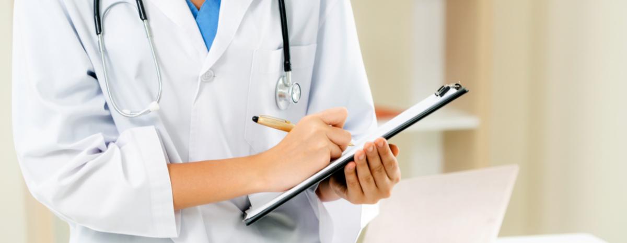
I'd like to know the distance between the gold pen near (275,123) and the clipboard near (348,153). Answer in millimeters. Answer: 96 mm
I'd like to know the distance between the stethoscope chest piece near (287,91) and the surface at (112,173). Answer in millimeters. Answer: 256 mm
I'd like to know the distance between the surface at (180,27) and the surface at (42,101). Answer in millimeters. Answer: 192 mm
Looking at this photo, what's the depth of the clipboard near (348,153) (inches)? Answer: 43.7 in
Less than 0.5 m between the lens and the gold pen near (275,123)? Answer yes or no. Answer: No
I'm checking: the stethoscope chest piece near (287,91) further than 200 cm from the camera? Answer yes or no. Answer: No
